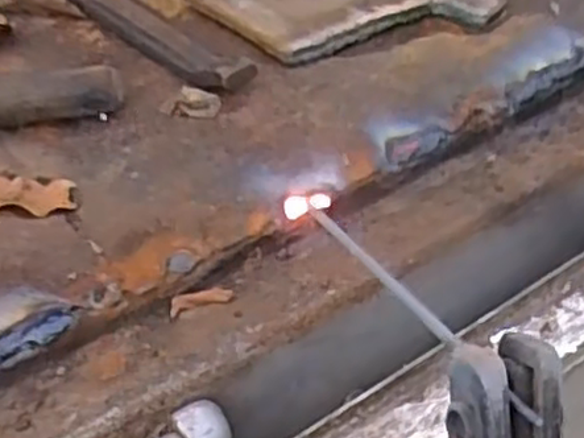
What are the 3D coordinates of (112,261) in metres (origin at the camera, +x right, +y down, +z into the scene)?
(-0.078, 0.020, 0.374)

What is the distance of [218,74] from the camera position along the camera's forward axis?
443 millimetres

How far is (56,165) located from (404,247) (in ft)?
0.576

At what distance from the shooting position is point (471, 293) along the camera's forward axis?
428 mm

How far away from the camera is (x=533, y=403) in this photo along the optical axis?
223 mm

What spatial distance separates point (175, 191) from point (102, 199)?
35 mm

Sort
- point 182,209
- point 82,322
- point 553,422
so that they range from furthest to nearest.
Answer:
point 182,209, point 82,322, point 553,422

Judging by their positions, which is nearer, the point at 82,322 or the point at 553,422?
the point at 553,422

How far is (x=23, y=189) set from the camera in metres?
0.415

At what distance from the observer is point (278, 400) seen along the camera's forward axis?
1.253 feet

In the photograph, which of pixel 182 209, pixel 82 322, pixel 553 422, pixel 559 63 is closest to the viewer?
pixel 553 422

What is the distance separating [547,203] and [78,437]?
0.258m

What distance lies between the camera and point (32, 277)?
1.213 feet

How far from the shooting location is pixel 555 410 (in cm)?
22.2

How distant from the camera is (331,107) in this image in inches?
17.67

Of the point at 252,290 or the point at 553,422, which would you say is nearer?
the point at 553,422

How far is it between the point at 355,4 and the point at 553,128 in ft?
0.455

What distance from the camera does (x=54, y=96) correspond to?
0.439m

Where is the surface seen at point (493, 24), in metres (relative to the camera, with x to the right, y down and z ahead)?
(0.117, -0.110, 0.503)

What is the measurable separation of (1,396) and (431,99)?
0.845 feet

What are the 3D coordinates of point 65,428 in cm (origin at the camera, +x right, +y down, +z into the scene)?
(-9.0, 8.3, 32.8)

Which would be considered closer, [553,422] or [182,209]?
[553,422]

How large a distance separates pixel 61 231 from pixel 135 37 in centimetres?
14.7
